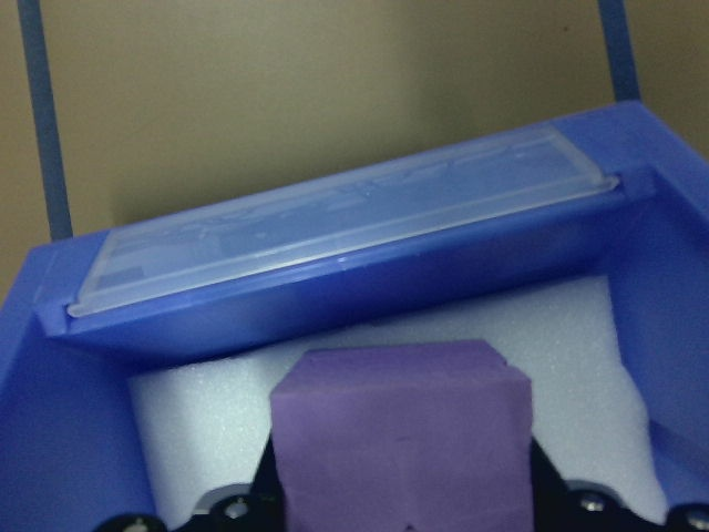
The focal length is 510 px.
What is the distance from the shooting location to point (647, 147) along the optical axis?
148mm

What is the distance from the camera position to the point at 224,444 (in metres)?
0.19

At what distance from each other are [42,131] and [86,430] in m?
0.14

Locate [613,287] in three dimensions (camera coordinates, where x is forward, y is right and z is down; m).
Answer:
(0.177, 0.088, 0.007)

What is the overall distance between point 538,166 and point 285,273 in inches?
3.25

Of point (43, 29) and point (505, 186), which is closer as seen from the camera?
point (505, 186)

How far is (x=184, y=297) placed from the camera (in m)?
0.15

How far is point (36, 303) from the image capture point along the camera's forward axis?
157mm

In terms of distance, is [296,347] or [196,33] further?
[196,33]

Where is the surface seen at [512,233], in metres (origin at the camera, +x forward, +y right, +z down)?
(0.148, 0.044, -0.010)

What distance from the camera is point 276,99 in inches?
8.46

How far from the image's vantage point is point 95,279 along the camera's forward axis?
0.528ft

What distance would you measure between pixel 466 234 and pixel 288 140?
0.331ft

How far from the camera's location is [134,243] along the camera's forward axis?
17.1 cm

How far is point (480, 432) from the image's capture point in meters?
0.12

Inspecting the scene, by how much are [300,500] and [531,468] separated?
0.181ft

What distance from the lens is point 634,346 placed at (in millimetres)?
172

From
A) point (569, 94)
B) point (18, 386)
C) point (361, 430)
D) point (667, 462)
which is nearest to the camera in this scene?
point (361, 430)

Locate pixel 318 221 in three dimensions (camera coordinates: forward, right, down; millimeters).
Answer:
(159, -13, -14)

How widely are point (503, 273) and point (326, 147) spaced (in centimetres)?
9.1

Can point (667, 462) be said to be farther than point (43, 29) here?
No

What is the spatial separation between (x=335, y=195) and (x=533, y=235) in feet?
0.20

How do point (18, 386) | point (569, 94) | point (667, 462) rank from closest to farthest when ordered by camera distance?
point (18, 386) < point (667, 462) < point (569, 94)
